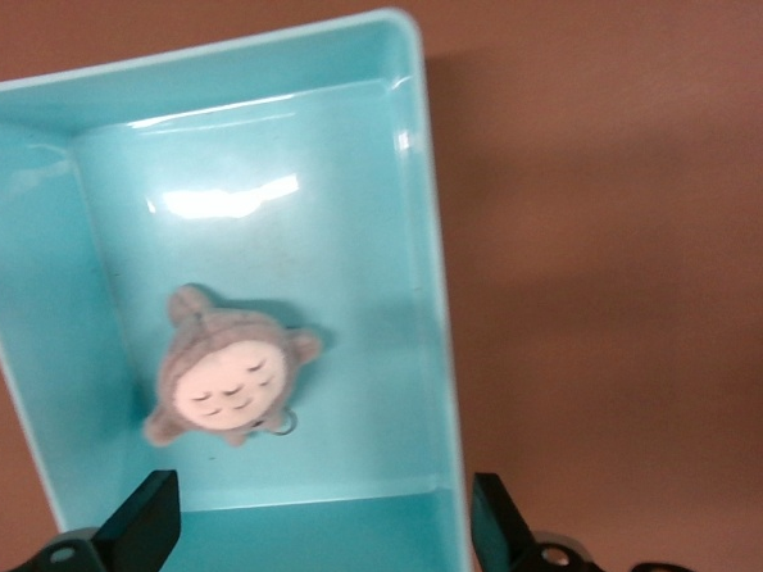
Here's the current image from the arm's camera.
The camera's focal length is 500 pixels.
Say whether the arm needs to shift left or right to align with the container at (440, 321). Right.
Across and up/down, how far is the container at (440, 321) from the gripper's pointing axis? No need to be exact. Right: 5 centimetres and up: 5 centimetres.
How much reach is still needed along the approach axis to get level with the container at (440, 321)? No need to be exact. 9 centimetres.
